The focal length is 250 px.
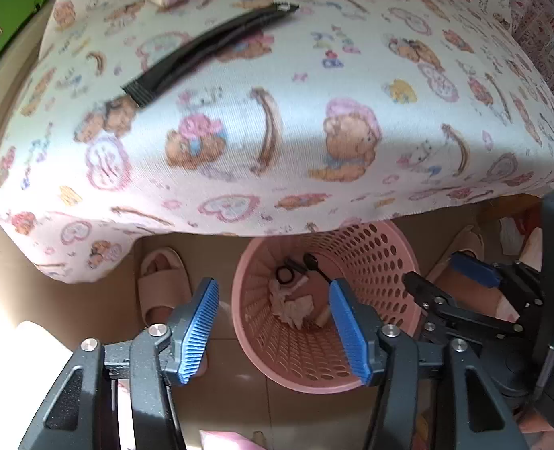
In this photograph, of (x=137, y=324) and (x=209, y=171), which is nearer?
(x=209, y=171)

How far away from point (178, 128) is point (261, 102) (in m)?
0.034

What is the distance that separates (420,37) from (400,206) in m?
0.137

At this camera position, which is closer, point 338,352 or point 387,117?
point 387,117

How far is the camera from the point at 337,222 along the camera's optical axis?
0.190 meters

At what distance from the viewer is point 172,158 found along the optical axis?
0.084 meters

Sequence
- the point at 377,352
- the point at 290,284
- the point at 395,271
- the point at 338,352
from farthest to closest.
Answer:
the point at 290,284, the point at 338,352, the point at 395,271, the point at 377,352

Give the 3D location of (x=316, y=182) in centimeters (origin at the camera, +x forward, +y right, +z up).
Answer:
(10.7, 1.7, 1.9)

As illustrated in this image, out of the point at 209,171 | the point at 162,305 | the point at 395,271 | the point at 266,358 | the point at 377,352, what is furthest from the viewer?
the point at 162,305

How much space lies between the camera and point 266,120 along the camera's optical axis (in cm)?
8.5

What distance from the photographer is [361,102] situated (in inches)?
3.51

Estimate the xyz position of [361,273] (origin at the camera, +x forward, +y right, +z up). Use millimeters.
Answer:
(432, 156, -89)

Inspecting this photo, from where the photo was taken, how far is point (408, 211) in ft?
0.663

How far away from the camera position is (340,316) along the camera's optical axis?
0.097m

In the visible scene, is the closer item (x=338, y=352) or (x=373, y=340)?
(x=373, y=340)

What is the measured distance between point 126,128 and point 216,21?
0.083m

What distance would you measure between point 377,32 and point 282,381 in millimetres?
340

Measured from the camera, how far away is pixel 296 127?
0.280 ft

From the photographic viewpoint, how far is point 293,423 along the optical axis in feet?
1.393

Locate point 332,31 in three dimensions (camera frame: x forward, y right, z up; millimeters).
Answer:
(101, 31, 104)

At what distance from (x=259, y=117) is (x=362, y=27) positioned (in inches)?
3.80

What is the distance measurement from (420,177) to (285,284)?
1.332ft

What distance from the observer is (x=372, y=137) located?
0.285ft
